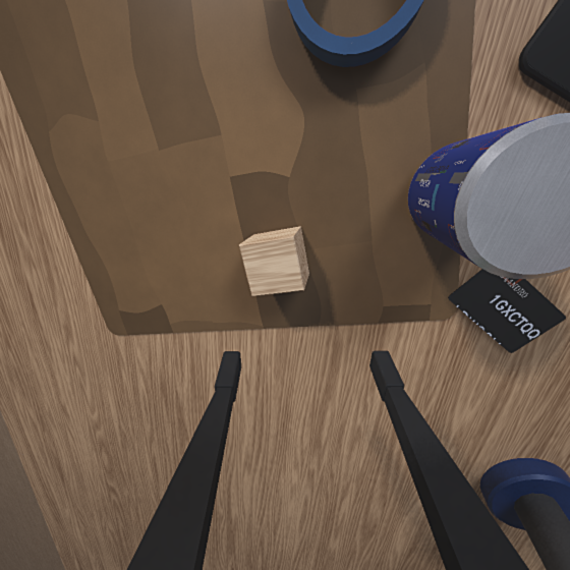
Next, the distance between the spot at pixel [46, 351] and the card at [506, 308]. Approximately 55.1 centimetres.
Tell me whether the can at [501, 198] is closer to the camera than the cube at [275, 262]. yes
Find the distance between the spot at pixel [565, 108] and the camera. That's 19.7 centimetres.
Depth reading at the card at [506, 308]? 25.2 centimetres, roughly.
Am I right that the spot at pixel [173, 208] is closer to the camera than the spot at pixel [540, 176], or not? no
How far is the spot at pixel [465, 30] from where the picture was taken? 19.1 centimetres or so.
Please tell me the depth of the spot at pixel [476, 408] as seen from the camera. The depth is 29.7 centimetres.
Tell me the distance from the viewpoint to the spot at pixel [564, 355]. 26.0 centimetres or so.
